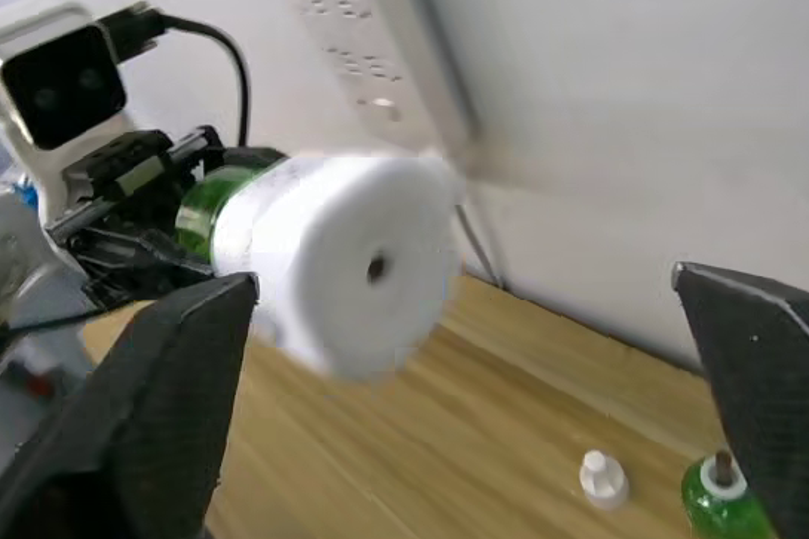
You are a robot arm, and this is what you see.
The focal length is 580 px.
The heater has a depth from the camera of 14cm.
To grasp the heater, the gripper must open about 7cm.
